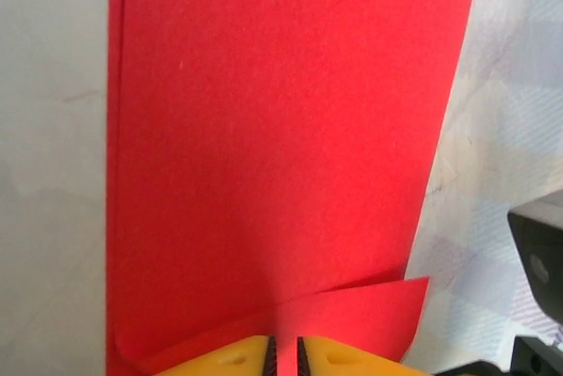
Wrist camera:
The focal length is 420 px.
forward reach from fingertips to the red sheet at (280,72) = 0.3 inches
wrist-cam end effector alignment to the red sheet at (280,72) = Left by 0.0 inches, then up by 2.4 inches
